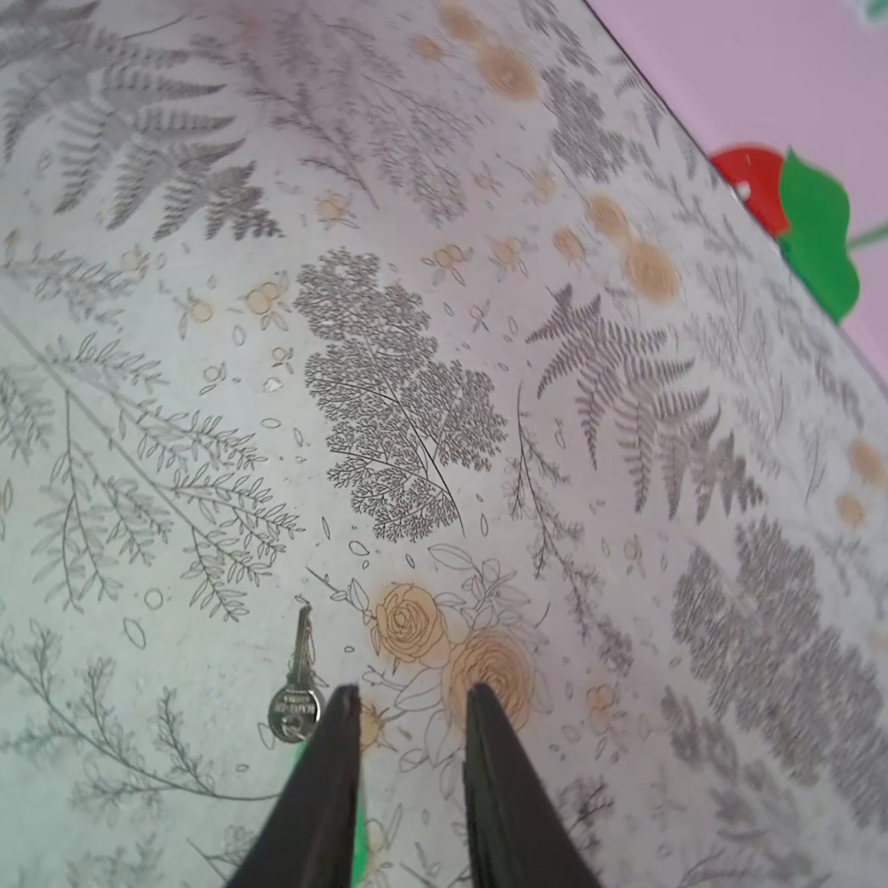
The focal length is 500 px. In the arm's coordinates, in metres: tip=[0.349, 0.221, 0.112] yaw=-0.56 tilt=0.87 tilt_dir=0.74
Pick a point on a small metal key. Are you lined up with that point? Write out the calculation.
Small metal key: at (299, 693)
Going straight down, the gripper lands at: (323, 678)
Gap right in the image ≈ -0.009 m
Gap up in the image ≈ -0.004 m
Image right, in the arm's axes = (cos(yaw), sin(yaw)) = (cos(-0.56), sin(-0.56)) = (0.847, -0.531)
Image up, in the arm's axes = (-sin(yaw), cos(yaw)) = (0.531, 0.847)
Move = gap right × image right + gap up × image up = -0.009 × (0.847, -0.531) + (-0.004) × (0.531, 0.847) = (-0.010, 0.001) m
Target = tip + move = (0.349, 0.221) + (-0.010, 0.001) = (0.339, 0.222) m
Distance to move = √((-0.010)² + 0.001²) = 0.010 m
Lined up (within 0.02 m)? 0.010 < 0.02, so yes
